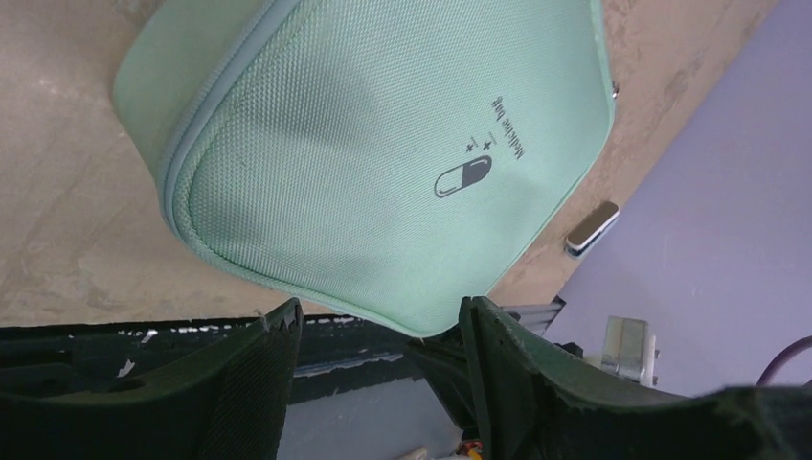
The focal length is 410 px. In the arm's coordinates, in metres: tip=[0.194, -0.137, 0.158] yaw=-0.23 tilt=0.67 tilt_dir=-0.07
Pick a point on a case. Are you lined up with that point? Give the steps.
Case: at (383, 145)
Spot straight below the gripper: (311, 218)
Offset right in the picture ≈ 0.040 m
Offset up in the picture ≈ 0.024 m
Picture right, in the arm's axes = (cos(yaw), sin(yaw)) = (cos(-0.23), sin(-0.23)) = (0.974, -0.228)
Picture up, in the arm's axes = (-sin(yaw), cos(yaw)) = (0.228, 0.974)
Move = offset right · picture right + offset up · picture up = 0.040 · (0.974, -0.228) + 0.024 · (0.228, 0.974) = (0.044, 0.014) m
Target = tip + move = (0.194, -0.137) + (0.044, 0.014) = (0.238, -0.123) m
Length of the move = √(0.044² + 0.014²) = 0.046 m
Lined up (within 0.02 m)? 0.046 ≥ 0.02, so no
